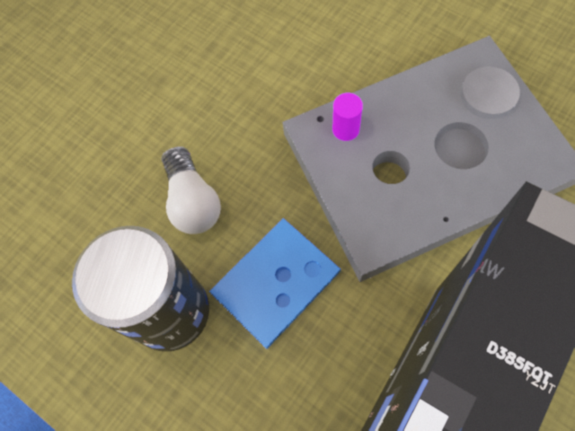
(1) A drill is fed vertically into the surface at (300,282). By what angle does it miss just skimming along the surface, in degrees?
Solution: 90°
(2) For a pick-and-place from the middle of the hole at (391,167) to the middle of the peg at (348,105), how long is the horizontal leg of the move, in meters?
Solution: 0.053 meters
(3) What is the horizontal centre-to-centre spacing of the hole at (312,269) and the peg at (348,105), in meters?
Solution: 0.127 meters
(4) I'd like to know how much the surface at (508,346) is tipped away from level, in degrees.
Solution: 0°
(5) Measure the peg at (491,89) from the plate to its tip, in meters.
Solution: 0.008 meters
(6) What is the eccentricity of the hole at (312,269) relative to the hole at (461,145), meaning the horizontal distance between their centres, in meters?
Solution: 0.166 meters
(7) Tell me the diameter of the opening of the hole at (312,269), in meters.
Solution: 0.014 meters
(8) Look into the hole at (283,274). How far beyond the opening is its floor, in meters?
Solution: 0.007 meters
